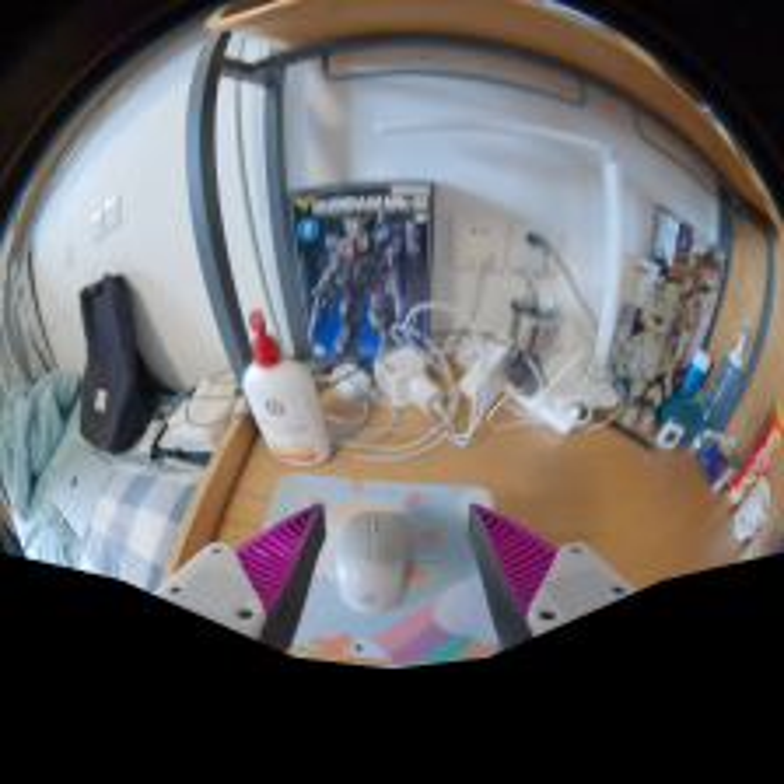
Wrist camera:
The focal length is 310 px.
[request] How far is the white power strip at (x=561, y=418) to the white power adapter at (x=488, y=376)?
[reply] 12.3 cm.
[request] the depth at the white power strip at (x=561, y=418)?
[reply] 37.5 cm.
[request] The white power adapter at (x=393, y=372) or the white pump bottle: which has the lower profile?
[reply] The white power adapter.
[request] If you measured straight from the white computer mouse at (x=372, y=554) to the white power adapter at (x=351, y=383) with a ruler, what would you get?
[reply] 27.5 cm.
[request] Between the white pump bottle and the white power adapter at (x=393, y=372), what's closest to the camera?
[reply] The white pump bottle.
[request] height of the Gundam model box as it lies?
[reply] 28.9 cm.
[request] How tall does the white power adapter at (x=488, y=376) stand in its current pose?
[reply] 10.2 cm.
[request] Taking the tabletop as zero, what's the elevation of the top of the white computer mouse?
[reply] 3.8 cm.
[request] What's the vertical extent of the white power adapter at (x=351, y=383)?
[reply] 2.6 cm.
